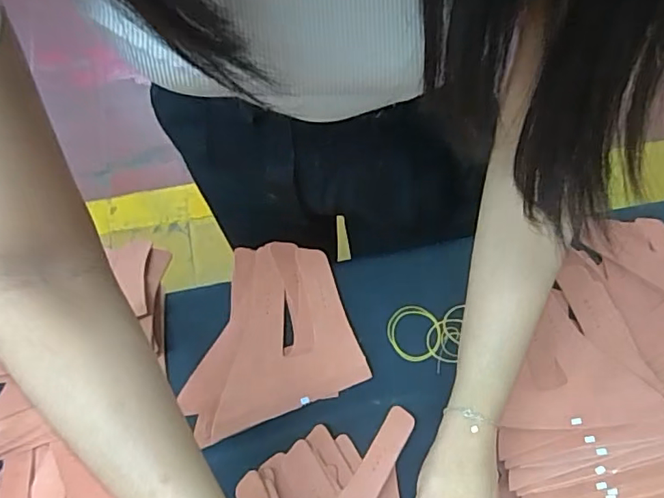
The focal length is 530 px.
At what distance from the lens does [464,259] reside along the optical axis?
539mm

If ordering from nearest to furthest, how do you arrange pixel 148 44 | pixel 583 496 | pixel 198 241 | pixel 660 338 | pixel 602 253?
pixel 148 44
pixel 583 496
pixel 660 338
pixel 602 253
pixel 198 241

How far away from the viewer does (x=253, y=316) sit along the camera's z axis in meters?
0.538

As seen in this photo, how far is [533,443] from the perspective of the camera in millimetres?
407

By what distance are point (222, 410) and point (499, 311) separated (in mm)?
278

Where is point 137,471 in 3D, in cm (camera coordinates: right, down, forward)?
(-11.2, 13.1, 31.2)

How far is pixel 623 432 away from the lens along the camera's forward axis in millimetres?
388

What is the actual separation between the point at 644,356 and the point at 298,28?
0.381m

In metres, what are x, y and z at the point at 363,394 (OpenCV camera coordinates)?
(0.030, 0.140, 0.493)

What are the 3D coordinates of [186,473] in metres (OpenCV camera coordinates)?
(-0.087, 0.137, 0.321)

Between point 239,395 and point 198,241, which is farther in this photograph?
point 198,241

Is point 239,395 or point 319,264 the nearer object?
point 239,395

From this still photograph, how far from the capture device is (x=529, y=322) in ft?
1.177

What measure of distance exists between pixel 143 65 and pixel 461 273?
1.110 ft

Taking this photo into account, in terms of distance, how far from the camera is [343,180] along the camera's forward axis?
0.498m

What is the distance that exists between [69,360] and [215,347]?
0.217 meters

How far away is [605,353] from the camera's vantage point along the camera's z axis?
0.442 meters

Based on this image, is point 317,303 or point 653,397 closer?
point 653,397

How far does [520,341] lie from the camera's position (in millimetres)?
357

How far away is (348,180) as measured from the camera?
49.8 centimetres

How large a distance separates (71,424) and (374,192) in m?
0.310

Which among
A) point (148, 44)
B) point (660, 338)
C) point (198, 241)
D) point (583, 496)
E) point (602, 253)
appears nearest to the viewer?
point (148, 44)

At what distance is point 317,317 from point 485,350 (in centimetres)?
21.0
